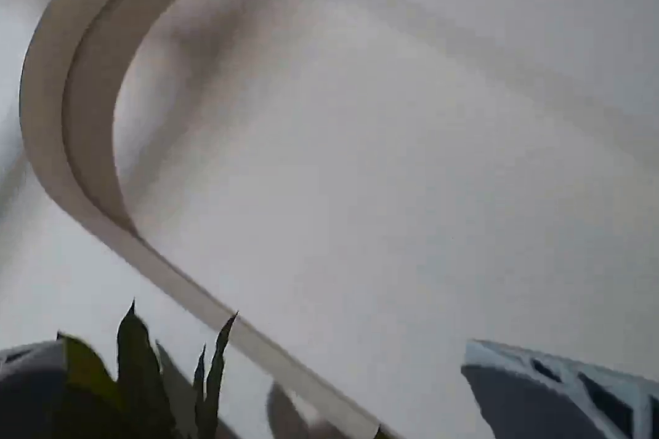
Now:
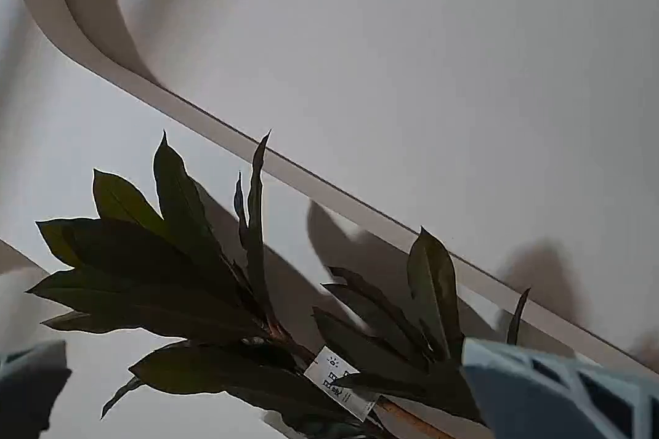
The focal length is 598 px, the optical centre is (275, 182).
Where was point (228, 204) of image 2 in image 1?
[188, 375]
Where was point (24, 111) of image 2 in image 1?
[4, 250]
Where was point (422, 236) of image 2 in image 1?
[379, 436]
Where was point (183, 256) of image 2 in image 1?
[133, 429]
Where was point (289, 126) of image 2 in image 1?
[262, 297]
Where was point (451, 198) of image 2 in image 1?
[416, 390]
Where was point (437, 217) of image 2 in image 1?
[401, 407]
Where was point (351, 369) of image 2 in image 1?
out of view
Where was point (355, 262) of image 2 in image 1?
out of view
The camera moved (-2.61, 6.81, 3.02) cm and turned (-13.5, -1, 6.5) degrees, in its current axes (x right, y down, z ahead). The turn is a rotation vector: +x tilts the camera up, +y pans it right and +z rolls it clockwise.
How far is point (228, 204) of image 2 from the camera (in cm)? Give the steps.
In image 1: (188, 375)
Lens distortion: small
Corrected for the turn = (188, 375) rotated by (13.5, 1, -6.5) degrees = (216, 235)
Parallax in y = 235 - 204 = 31 px
Pixels from centre = 235 - 182 = 53 px
Depth = (focal length * move down - pixels from centre * move ahead) / parallax = (598 * 6.81 - 53 * 3.02) / 31 = (4072.38 - 160.06) / 31 = 3912.32 / 31 = 126.2 cm
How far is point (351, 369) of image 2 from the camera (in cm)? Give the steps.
In image 1: out of view, so can't triangulate
Depth: about 101.8 cm
